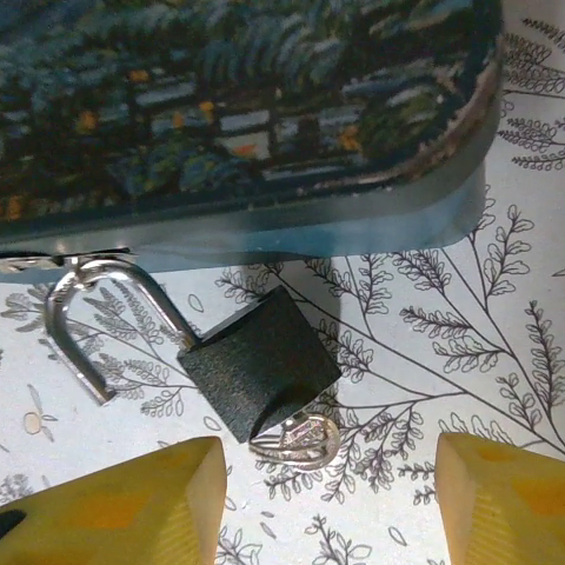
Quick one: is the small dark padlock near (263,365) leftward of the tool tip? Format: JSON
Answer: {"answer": true}
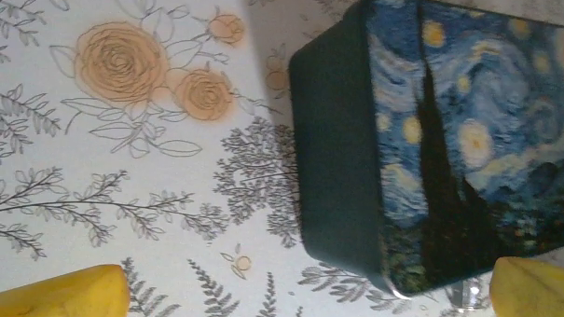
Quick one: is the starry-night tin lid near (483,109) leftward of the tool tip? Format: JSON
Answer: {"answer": false}
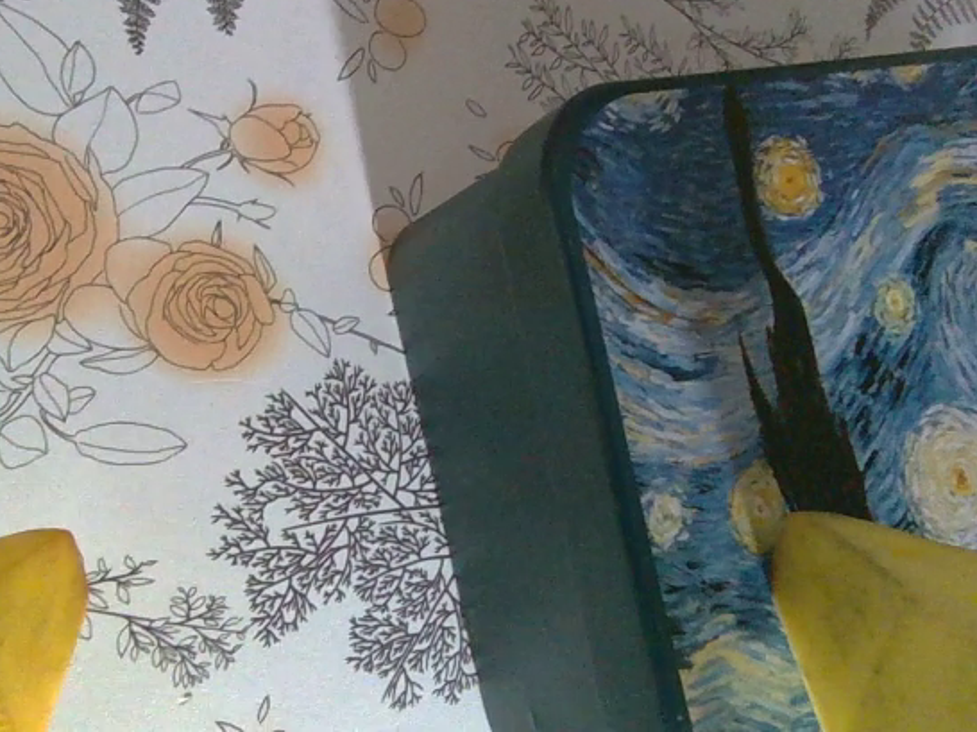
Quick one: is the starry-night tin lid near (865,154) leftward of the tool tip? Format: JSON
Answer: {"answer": false}
